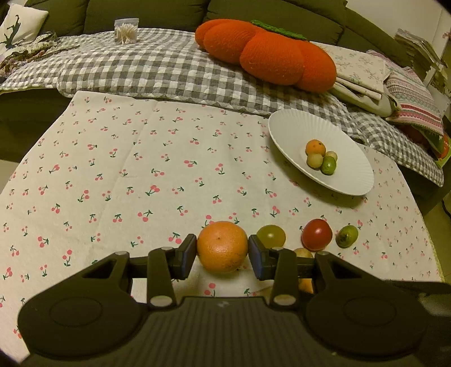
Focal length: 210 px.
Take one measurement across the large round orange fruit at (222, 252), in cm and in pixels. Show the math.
Actual span ≈ 3.8 cm
Edge pixels: (222, 221), (222, 273)
Apparent span = 273 - 221 = 52 px
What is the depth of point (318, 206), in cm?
28.1
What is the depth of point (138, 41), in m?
0.463
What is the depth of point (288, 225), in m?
0.252
